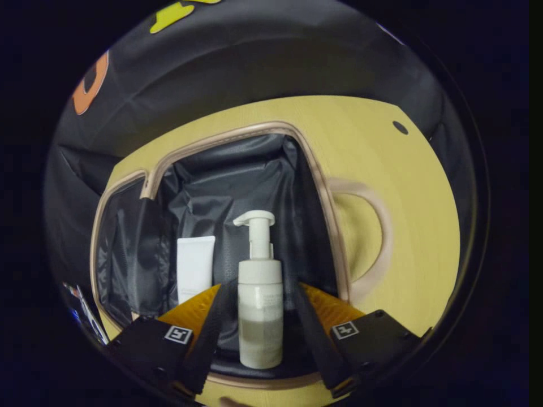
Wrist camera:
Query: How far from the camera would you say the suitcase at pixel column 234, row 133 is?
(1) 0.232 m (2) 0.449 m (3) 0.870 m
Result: 1
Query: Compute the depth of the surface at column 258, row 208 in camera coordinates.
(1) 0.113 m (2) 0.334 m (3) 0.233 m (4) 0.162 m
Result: 3
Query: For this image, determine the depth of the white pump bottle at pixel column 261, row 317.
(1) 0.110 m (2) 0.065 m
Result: 1
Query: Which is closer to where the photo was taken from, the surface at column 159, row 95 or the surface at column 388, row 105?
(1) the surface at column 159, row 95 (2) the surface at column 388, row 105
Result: 1
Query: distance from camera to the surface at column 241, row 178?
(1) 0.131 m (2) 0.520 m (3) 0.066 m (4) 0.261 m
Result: 4
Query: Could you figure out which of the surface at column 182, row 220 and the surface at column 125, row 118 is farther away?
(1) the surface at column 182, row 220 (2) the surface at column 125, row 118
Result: 2
